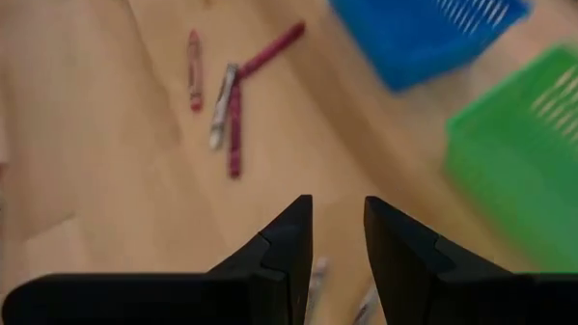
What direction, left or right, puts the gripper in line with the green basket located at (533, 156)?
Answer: Relative to my fingers, the green basket located at (533, 156) is on my right.
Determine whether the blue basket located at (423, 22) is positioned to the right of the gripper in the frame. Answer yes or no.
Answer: yes
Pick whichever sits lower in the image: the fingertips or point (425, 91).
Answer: In the image, the fingertips appear lower than point (425, 91).
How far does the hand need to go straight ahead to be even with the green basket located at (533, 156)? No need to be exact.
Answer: The gripper's remaining advance to be level with the green basket located at (533, 156) is 12 centimetres.
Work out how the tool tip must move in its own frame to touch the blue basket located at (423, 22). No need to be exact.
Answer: Measured from the fingertips in gripper coordinates, the blue basket located at (423, 22) lies 9 centimetres to the right, 7 centimetres up and 22 centimetres forward.
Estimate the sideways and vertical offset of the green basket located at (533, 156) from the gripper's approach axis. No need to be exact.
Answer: To center the green basket located at (533, 156) on the tool axis, the gripper moves 15 centimetres to the right and 3 centimetres down.
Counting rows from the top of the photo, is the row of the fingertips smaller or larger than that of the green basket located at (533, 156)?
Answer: The row number is larger for the fingertips.
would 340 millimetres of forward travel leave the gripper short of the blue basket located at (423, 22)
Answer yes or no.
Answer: no
